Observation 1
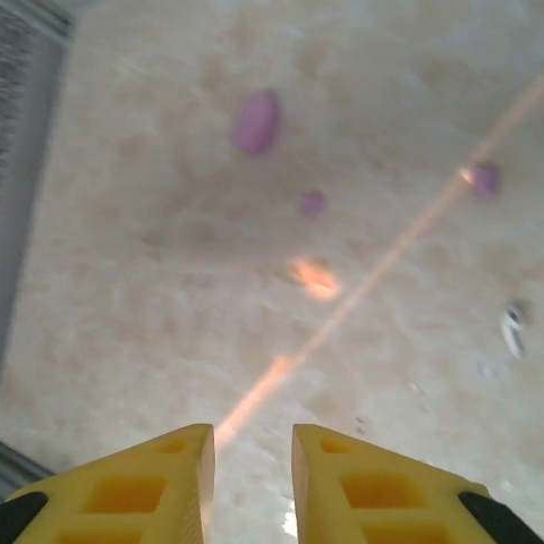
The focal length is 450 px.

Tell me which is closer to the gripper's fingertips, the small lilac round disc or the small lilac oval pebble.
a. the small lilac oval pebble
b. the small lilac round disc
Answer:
b
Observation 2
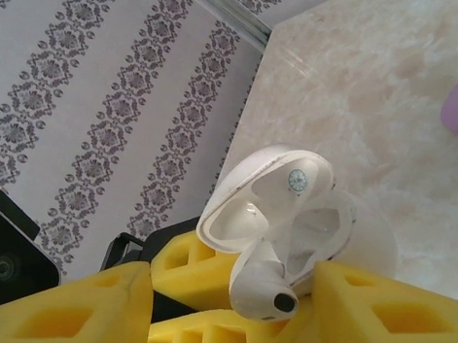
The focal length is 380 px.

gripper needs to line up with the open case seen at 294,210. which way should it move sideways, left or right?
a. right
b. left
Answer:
a
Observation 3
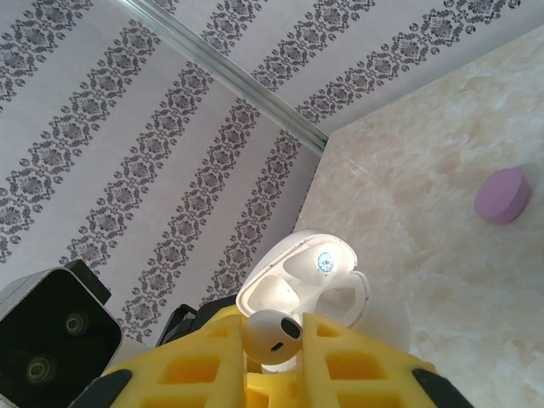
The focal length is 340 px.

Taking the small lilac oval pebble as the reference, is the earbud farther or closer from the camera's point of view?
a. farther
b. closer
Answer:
b
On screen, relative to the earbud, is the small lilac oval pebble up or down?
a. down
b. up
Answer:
b
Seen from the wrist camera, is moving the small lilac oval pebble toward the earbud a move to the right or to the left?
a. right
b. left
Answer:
b
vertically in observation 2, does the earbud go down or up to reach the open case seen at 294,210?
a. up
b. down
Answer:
a
